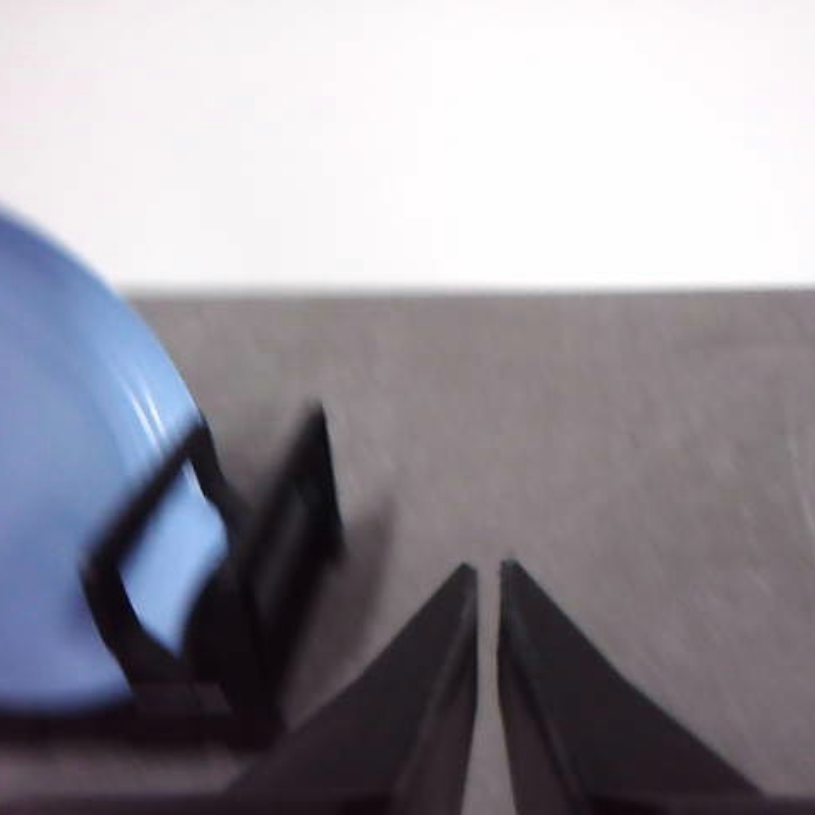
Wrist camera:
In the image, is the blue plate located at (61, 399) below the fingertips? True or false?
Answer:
False
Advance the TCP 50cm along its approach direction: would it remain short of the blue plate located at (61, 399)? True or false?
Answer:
False
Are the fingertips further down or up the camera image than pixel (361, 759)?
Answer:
Up
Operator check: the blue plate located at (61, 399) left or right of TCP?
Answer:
left
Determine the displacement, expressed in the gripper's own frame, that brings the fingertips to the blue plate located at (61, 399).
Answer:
Left by 18.7cm / down by 4.8cm / forward by 21.3cm
